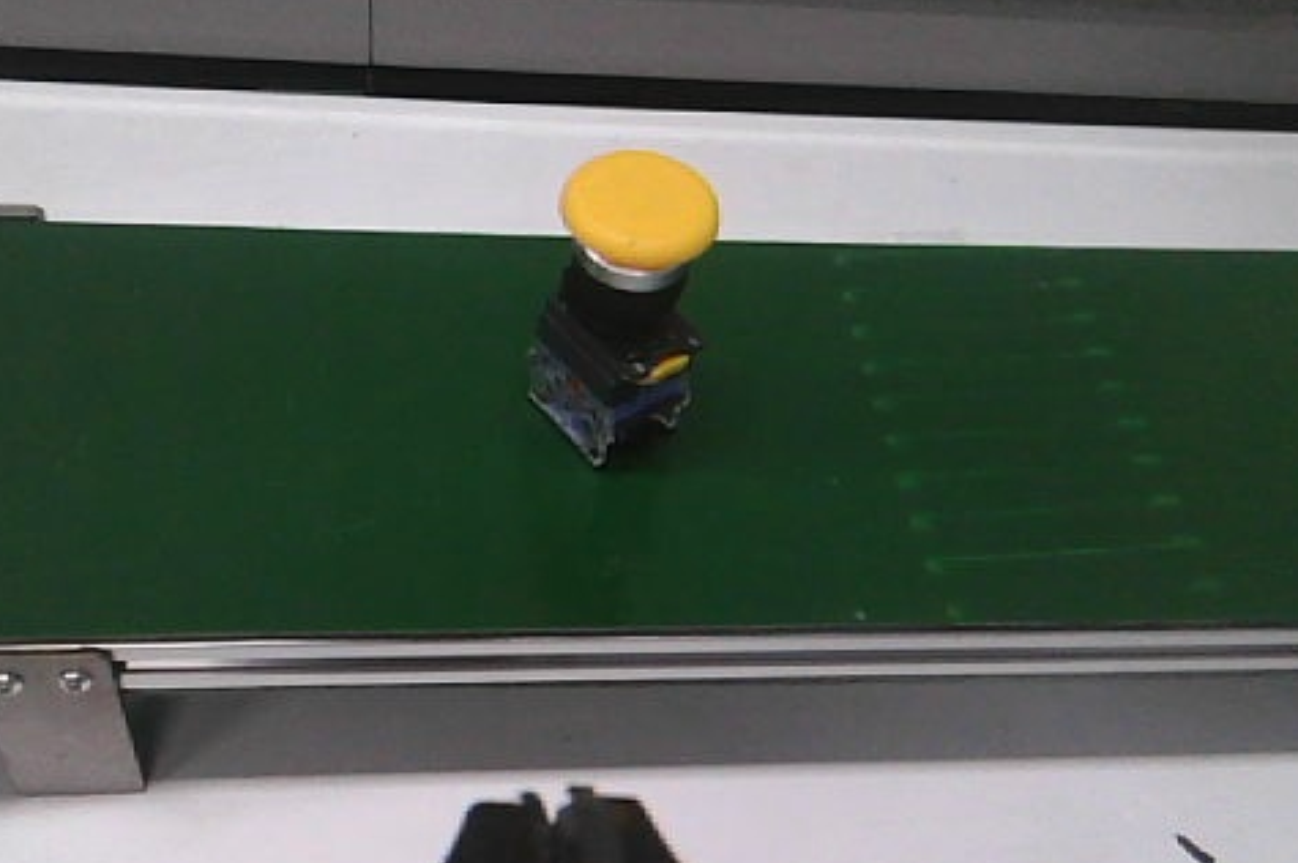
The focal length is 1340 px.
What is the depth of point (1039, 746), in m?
0.408
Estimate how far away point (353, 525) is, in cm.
34.3
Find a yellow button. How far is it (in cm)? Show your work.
Location: (638, 206)
Edge pixels: (561, 210), (717, 210)
Size in pixels = 717 − 561 = 156 px
Actual size ≈ 3.6 cm
Distance = focal length × actual size / size in pixels = 1340 × 3.6 / 156 = 30.9 cm
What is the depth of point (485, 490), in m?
0.354
